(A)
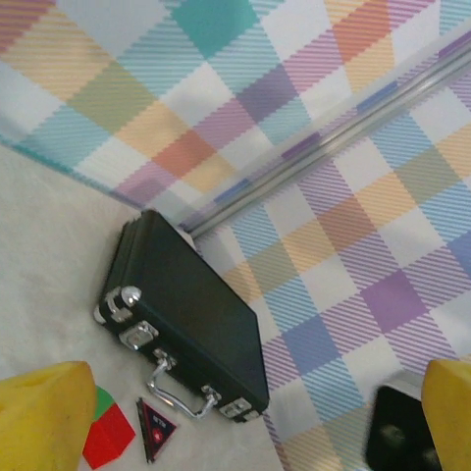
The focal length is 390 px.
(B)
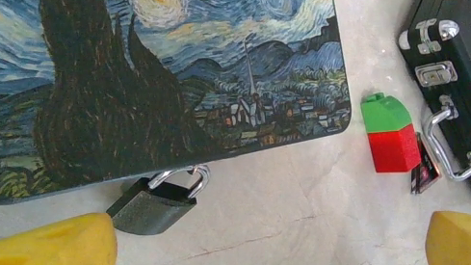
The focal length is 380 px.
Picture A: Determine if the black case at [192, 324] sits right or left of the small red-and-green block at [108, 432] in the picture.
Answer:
Right
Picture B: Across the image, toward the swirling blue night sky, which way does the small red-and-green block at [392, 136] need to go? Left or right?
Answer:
Left
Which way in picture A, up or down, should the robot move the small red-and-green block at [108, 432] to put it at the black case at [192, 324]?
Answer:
Up
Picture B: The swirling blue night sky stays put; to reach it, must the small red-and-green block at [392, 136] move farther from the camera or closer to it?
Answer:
Closer
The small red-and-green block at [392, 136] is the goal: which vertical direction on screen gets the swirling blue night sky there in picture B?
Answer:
Down
